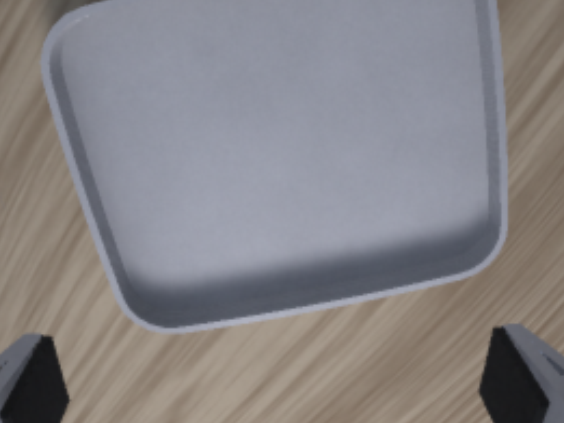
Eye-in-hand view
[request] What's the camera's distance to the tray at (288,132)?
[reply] 20 cm.
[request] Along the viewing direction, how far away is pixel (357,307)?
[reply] 23 cm.
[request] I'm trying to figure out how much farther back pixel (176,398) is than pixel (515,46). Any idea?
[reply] 6 cm.
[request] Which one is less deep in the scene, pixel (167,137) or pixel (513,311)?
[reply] Pixel (167,137).
